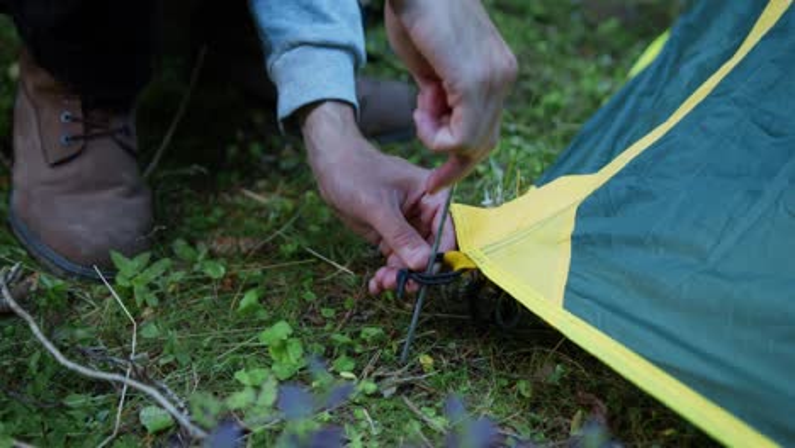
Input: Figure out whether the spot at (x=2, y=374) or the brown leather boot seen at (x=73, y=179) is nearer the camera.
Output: spot at (x=2, y=374)
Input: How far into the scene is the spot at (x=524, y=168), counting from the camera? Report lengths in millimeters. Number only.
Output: 1124
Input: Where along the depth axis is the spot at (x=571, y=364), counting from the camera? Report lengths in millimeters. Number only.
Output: 891
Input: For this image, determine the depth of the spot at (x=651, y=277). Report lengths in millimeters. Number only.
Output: 833
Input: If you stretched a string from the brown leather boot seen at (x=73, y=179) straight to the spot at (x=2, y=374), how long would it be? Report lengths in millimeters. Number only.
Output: 202
